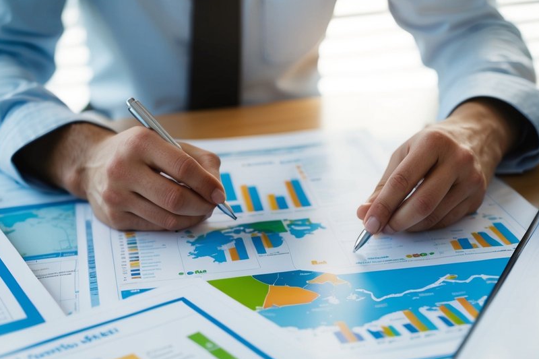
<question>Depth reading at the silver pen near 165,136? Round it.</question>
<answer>75 cm.</answer>
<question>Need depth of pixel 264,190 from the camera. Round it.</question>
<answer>80 cm.</answer>
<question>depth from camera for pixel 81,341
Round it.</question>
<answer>59 cm.</answer>
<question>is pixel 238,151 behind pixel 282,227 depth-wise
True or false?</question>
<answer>True.</answer>
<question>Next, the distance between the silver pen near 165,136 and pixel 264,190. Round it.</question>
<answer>9 cm.</answer>
